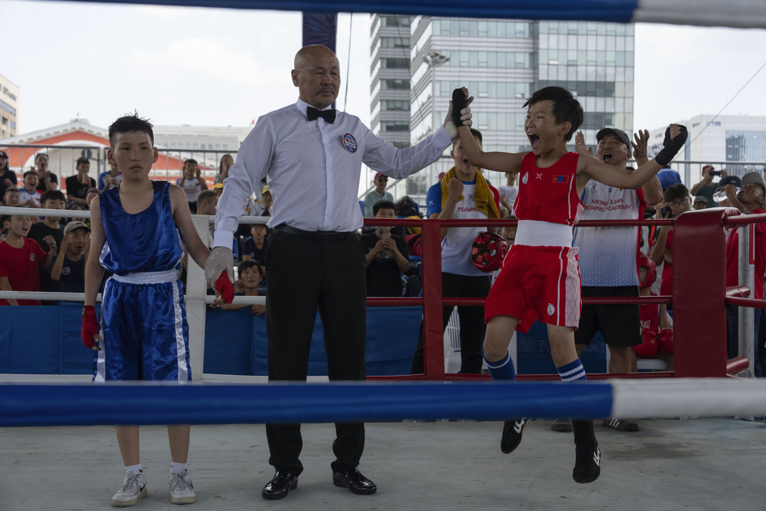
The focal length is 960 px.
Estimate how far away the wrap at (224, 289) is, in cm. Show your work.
Endpoints: (218, 276), (231, 303)
True size ≈ 10.7 cm
Size in pixels = sqrt((231 - 218)^2 + (303 - 276)^2) = 30 px
Depth = focal length * true size / size in pixels = 960 * 10.7 / 30 = 342.4 cm
